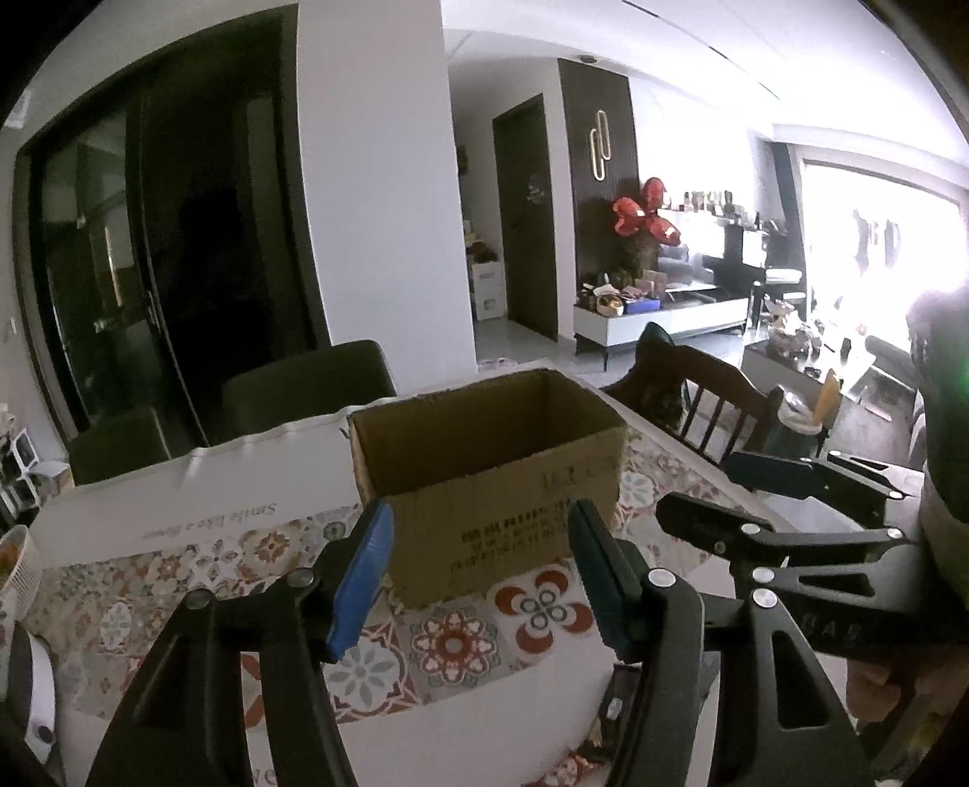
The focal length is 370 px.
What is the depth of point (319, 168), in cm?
103.8
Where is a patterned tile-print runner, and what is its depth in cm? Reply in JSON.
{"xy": [513, 637], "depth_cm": 29.0}
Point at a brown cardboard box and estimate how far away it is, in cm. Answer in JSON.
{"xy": [466, 512], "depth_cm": 27.9}
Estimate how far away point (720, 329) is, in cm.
284.5
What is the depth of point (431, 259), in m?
1.370
